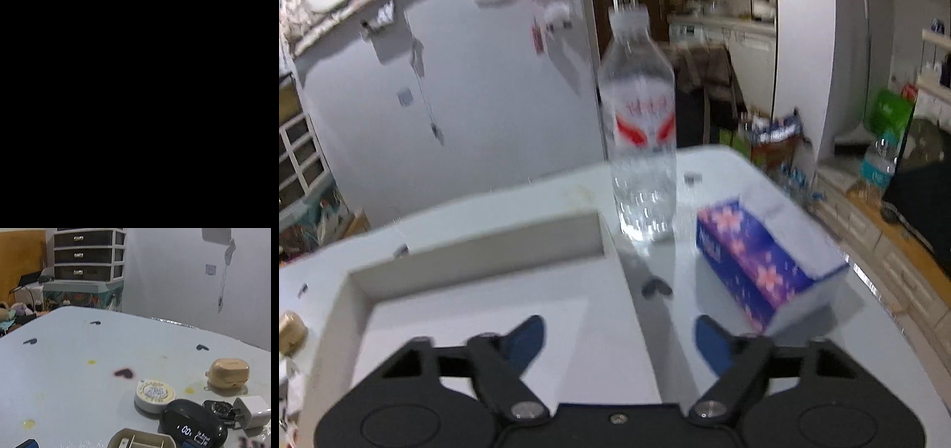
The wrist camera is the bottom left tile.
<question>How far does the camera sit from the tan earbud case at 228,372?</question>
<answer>11.3 in.</answer>
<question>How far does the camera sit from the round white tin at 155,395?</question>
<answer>9.7 in.</answer>
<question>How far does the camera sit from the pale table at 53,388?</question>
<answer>10.6 in.</answer>
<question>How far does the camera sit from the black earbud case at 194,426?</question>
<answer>7.6 in.</answer>
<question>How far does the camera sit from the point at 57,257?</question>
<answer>39.8 in.</answer>
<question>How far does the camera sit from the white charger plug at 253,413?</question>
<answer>8.6 in.</answer>
